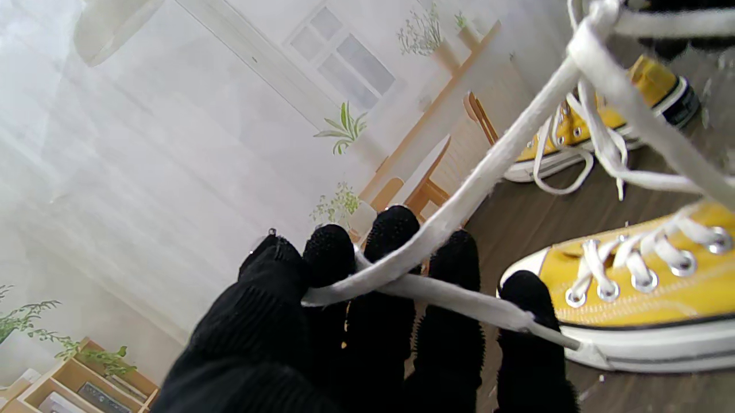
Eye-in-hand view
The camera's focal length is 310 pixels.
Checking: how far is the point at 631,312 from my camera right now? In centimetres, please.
The depth of the point at 631,312 is 15.7 centimetres.

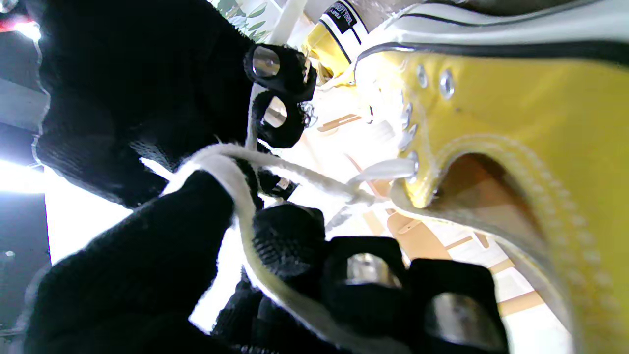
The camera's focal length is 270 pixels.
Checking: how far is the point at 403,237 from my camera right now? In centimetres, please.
The depth of the point at 403,237 is 42.6 centimetres.

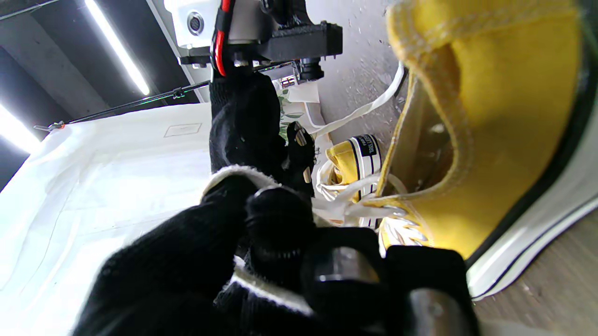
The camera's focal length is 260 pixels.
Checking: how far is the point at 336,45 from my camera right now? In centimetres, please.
The depth of the point at 336,45 is 15.9 centimetres.

